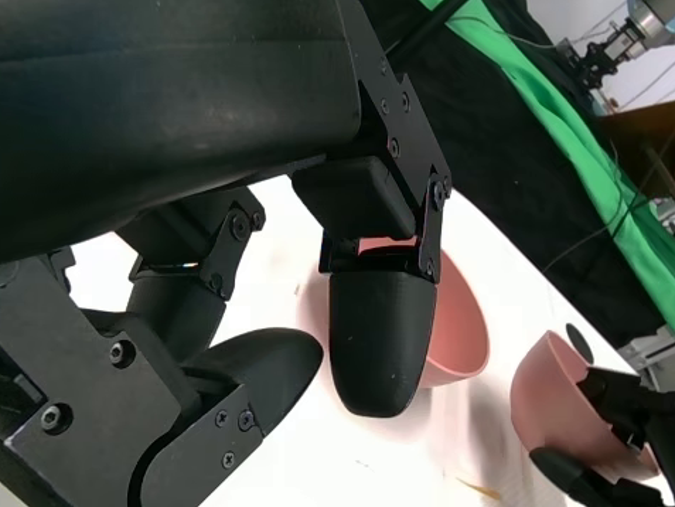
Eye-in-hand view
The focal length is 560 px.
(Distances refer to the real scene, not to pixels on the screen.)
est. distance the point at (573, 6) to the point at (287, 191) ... 77.0 inches
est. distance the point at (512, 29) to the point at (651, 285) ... 21.6 inches
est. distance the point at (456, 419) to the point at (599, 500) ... 4.3 inches
